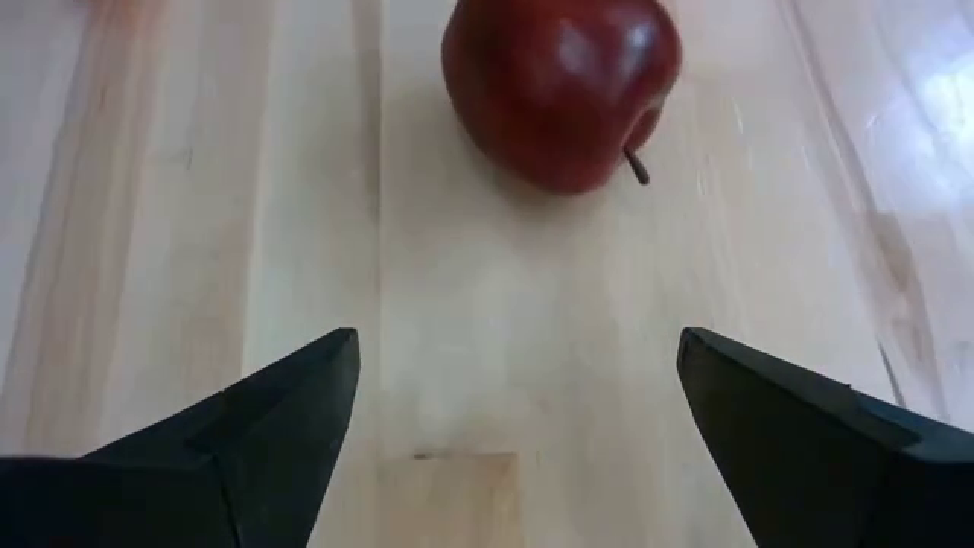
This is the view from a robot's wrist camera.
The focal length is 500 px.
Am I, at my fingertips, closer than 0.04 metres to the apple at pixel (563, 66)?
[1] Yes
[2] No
[2]
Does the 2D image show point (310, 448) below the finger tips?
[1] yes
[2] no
[1]
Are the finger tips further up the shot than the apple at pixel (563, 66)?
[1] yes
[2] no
[2]
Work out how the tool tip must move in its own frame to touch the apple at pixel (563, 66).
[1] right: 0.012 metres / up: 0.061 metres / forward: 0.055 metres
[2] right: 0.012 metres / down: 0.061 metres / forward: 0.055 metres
[1]
